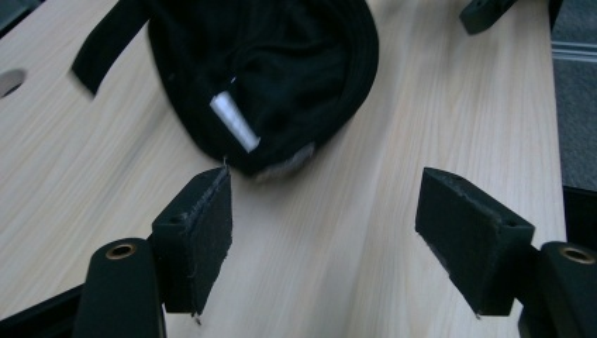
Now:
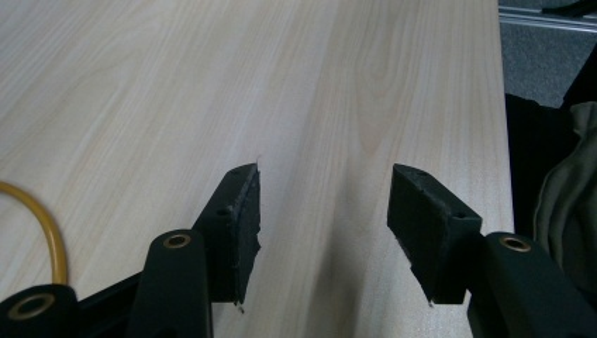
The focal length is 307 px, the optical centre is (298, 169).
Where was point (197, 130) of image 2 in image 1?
[248, 285]
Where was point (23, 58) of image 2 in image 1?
[99, 188]
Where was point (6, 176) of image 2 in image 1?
hidden
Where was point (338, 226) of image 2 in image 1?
out of view
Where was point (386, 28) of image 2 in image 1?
hidden
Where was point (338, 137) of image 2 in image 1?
[385, 308]
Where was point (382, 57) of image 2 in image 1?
hidden
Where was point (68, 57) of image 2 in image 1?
[135, 188]
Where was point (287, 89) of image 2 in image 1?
[335, 244]
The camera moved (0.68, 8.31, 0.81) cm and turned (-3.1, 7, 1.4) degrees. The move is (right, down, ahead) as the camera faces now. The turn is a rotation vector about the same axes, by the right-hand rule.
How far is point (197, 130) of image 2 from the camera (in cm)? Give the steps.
In image 1: (248, 285)
Lens distortion: small
With the camera's turn undone = (248, 285) rotated by (3.1, -7, -1.4) degrees = (213, 271)
Shift in y = 271 − 130 = 141 px
Pixels from centre = 271 − 169 = 102 px
Depth = (focal length × move down − pixels from centre × move ahead) ÷ shift = (307 × 8.31 − 102 × 0.81) ÷ 141 = (2551.17 − 82.62) ÷ 141 = 2468.55 ÷ 141 = 17.5 cm
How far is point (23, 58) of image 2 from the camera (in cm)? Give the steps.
In image 1: (99, 188)
Lens distortion: small
With the camera's turn undone = (99, 188) rotated by (3.1, -7, -1.4) degrees = (42, 178)
Shift in y = 178 − 58 = 120 px
Pixels from centre = 178 − 169 = 9 px
Depth = (focal length × move down − pixels from centre × move ahead) ÷ shift = (307 × 8.31 − 9 × 0.81) ÷ 120 = (2551.17 − 7.29) ÷ 120 = 2543.88 ÷ 120 = 21.2 cm
